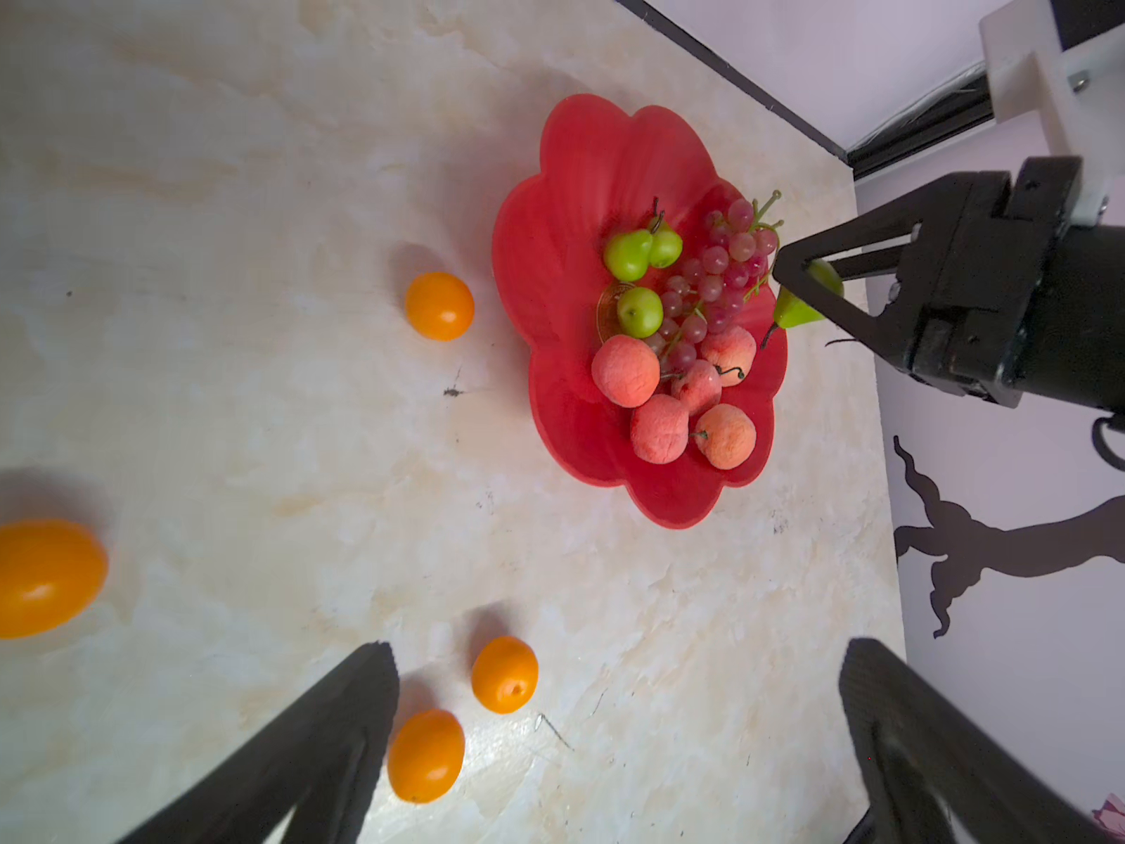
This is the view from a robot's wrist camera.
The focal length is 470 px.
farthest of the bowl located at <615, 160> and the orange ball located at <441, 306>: the bowl
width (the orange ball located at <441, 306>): 3.2 cm
